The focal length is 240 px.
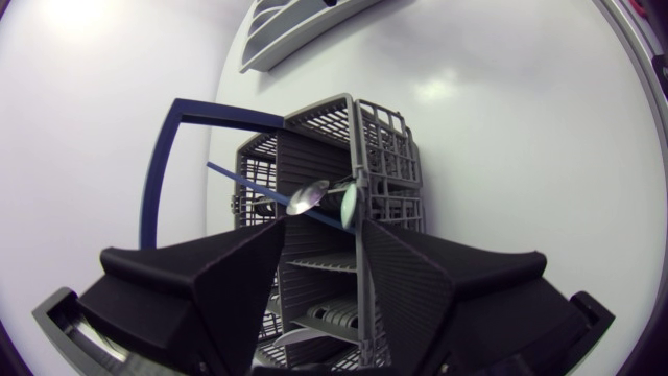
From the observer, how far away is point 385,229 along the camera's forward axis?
0.085 m

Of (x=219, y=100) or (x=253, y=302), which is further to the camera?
(x=219, y=100)

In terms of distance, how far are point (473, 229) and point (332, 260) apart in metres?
0.128

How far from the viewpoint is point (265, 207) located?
8.98 inches

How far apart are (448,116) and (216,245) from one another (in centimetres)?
22.5

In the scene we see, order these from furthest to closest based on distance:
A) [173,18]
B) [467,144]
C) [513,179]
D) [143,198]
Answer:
[173,18]
[467,144]
[513,179]
[143,198]

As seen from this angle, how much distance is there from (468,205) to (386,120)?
128mm

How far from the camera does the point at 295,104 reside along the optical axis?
14.74 inches

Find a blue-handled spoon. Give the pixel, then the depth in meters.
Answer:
(305, 196), 0.151 meters

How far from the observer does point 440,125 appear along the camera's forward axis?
0.212 metres

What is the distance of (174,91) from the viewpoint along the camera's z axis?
597 millimetres

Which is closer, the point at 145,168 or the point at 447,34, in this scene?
the point at 447,34

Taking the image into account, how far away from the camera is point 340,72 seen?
1.038 feet

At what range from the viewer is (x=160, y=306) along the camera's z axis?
0.034 metres

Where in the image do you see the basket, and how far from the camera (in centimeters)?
(388, 157), 16.2 centimeters

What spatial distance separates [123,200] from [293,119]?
564 millimetres

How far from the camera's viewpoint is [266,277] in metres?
0.085

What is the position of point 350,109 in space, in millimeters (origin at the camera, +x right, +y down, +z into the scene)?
(16, -37, 141)

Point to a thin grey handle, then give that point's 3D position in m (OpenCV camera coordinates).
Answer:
(360,273), at (0.020, 0.055, 0.118)

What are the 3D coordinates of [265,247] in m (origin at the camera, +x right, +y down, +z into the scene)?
(-0.022, 0.029, 0.086)
